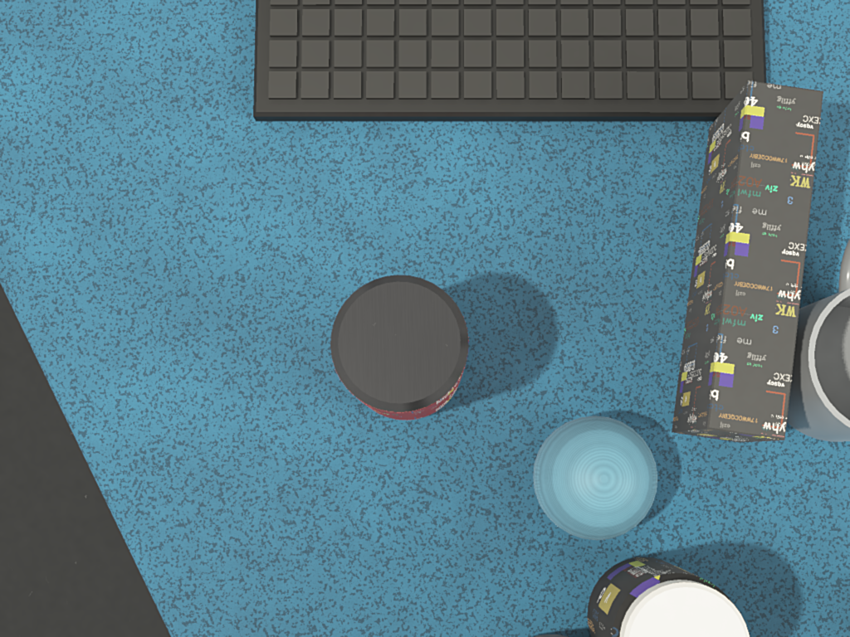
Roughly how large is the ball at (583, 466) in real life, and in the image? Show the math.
Actual size ≈ 6.5 cm
Endpoints: (551, 433), (639, 522)
Size in the image = √((639 - 551)² + (522 - 433)²) = 125 px
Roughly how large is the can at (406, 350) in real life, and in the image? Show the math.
Actual size ≈ 6.9 cm
Endpoints: (351, 295), (452, 396)
Size in the image = √((452 - 351)² + (396 - 295)²) = 143 px
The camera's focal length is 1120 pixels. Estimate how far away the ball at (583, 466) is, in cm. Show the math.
Depth = focal length × actual size / size in the image = 1120 × 6.5 / 125 = 58.2 cm
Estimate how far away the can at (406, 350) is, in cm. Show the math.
Depth = focal length × actual size / size in the image = 1120 × 6.9 / 143 = 54.0 cm
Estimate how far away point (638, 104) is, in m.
0.656
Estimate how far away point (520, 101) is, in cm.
65.7
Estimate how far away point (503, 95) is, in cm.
65.4
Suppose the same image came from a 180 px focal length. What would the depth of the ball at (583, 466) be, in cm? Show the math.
Depth = focal length × actual size / size in the image = 180 × 6.5 / 125 = 9.4 cm
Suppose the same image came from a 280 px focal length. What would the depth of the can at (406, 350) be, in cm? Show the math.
Depth = focal length × actual size / size in the image = 280 × 6.9 / 143 = 13.5 cm
